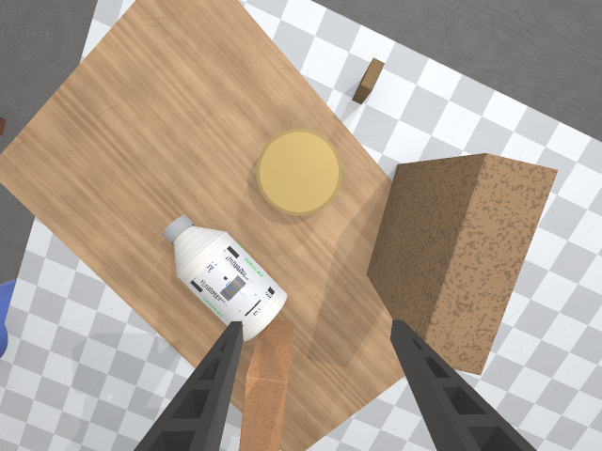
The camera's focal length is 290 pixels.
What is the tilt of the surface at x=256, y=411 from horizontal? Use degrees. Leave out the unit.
0
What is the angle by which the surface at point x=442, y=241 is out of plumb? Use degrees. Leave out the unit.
0
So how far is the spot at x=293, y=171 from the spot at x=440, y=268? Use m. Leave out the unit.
0.162
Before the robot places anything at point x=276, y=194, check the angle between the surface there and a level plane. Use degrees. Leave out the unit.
0
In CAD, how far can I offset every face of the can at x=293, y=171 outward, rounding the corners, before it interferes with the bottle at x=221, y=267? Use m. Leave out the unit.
0.054
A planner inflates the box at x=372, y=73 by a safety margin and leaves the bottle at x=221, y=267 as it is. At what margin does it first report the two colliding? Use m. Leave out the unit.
0.187
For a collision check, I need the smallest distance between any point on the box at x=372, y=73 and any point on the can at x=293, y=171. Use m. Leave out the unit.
0.050
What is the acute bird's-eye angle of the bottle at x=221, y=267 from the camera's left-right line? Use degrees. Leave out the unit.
47
